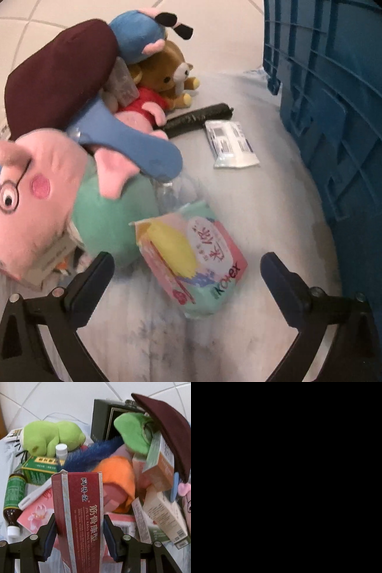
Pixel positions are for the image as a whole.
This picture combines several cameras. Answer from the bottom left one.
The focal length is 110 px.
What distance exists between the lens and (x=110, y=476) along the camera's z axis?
0.598ft

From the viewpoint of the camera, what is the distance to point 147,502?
0.162m

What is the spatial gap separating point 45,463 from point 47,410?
448 mm

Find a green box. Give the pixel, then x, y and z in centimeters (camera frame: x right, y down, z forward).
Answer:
(40, 470), at (-12.2, -1.9, 22.4)

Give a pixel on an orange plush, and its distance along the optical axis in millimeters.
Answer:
(117,475), 182 millimeters

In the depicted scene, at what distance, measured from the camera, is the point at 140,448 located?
0.198 m

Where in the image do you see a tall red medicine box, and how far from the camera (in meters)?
(80, 521), 0.083 meters

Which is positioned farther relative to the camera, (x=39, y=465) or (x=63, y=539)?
(x=39, y=465)

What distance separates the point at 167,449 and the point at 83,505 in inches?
7.06

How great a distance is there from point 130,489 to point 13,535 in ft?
0.738

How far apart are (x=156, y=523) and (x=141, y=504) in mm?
45

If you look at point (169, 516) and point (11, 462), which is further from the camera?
point (11, 462)

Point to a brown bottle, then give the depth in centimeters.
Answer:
[13, 496], 17.5 centimeters

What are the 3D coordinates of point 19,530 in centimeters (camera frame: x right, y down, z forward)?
(-14.1, 9.8, 15.1)

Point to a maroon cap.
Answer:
(168,427)

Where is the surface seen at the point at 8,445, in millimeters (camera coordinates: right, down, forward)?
(-387, -159, 368)

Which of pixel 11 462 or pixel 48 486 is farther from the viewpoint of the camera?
pixel 11 462

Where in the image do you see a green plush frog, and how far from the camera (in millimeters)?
(51, 438), 279 millimeters

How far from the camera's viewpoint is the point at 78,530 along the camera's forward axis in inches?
3.22

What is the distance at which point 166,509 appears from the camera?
13.8 centimetres

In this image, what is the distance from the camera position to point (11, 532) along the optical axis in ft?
0.449

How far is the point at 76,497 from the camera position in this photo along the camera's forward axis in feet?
0.275

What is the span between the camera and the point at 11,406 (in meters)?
0.403
